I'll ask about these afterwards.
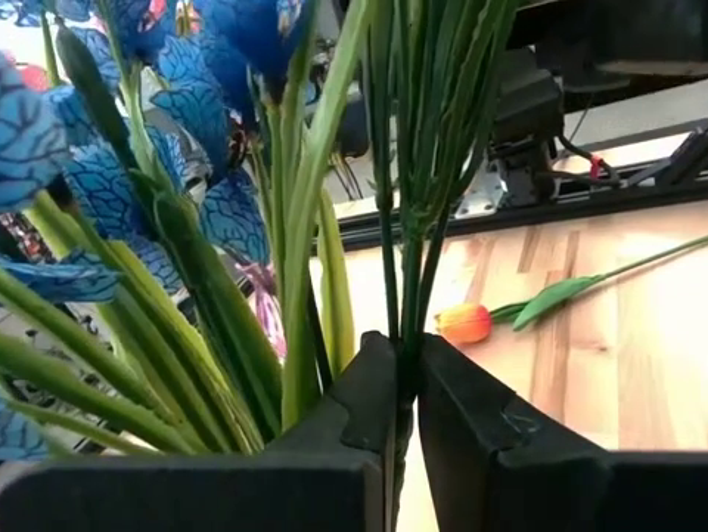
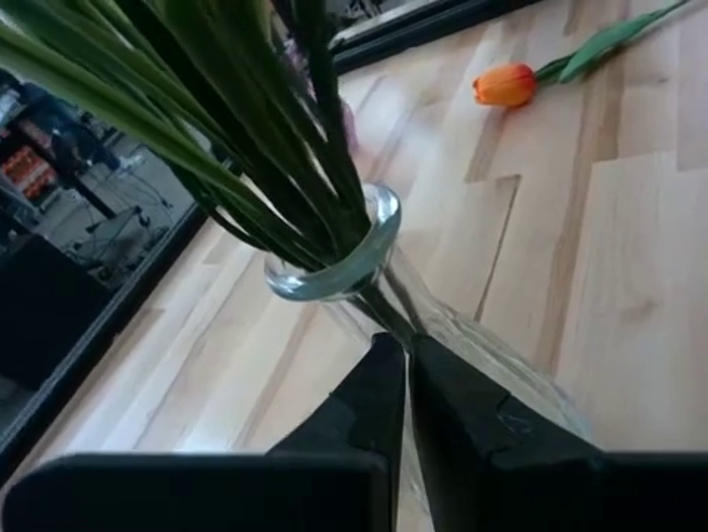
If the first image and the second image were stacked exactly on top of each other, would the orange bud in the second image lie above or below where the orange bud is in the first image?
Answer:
above
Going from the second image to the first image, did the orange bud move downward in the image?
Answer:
yes
